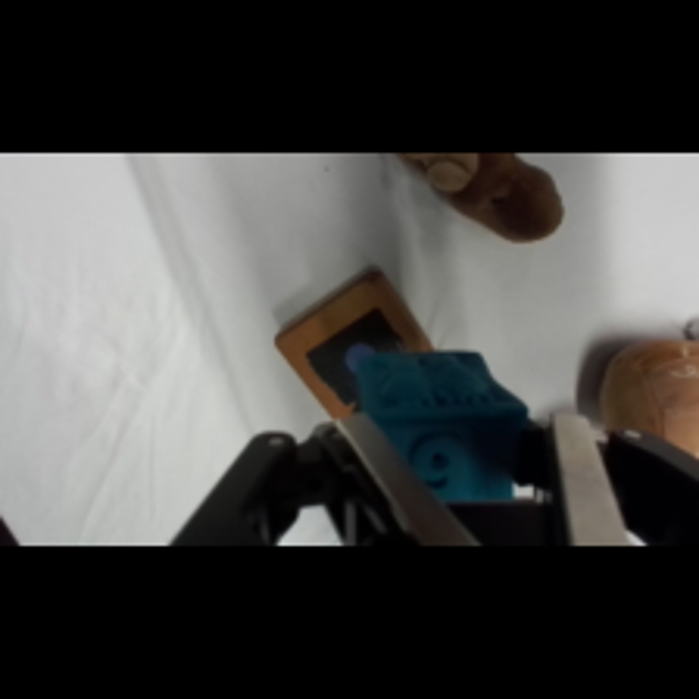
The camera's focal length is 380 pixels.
From the viewpoint of this photo, the spot at pixel x=42, y=357 is 0.306 meters away.
The estimated depth of the blue cube @ x=441, y=410 from the camera is 0.121 meters.
In camera coordinates, the wooden block @ x=357, y=344 has a depth of 0.261 meters.
The camera sees the spot at pixel x=14, y=179 at a depth of 0.266 meters.
The distance from the wooden block @ x=357, y=344 to the blue cube @ x=441, y=410 is 0.145 meters.
Of the spot at pixel x=92, y=316 and the spot at pixel x=176, y=528, the one sitting further away is the spot at pixel x=176, y=528.
Measured from the camera, the spot at pixel x=63, y=207 is 0.271 meters away.
The distance separating the spot at pixel x=176, y=528 and the spot at pixel x=500, y=185 is roughly 0.390 meters.
